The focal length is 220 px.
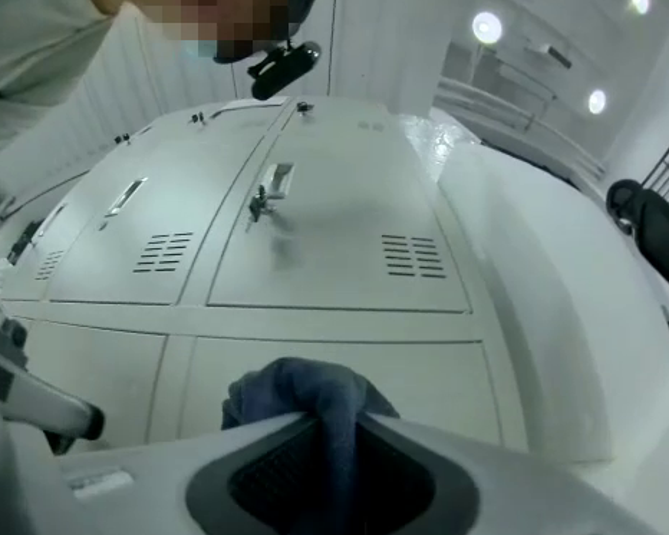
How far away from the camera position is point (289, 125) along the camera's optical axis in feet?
1.636

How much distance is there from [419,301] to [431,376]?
0.073m

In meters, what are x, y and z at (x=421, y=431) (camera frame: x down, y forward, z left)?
(0.068, 0.072, -0.037)

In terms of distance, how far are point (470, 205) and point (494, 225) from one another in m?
0.064

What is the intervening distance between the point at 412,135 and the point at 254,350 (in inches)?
26.26

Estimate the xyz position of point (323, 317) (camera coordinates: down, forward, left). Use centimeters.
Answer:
(4.4, 18.6, 1.0)

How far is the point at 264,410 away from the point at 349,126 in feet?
1.968

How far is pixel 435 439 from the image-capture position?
2.47 inches

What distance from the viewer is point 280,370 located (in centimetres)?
10.7

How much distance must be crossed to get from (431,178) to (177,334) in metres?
0.438

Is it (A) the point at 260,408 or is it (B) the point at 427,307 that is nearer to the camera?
(A) the point at 260,408

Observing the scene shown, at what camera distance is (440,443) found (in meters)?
0.059

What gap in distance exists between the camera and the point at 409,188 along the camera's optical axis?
33.6 centimetres

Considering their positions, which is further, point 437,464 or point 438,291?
point 438,291

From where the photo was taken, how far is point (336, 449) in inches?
3.15

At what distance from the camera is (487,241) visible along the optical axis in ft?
0.873

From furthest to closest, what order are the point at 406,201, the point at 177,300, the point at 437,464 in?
1. the point at 406,201
2. the point at 177,300
3. the point at 437,464

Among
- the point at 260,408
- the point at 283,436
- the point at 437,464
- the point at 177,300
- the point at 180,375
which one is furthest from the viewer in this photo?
the point at 177,300

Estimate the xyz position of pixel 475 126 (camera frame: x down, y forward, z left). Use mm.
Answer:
(-2493, 3088, -2360)

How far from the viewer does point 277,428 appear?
75mm

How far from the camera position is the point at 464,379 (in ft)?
0.506

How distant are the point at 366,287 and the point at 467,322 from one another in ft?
0.353

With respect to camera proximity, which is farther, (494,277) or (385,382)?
(494,277)
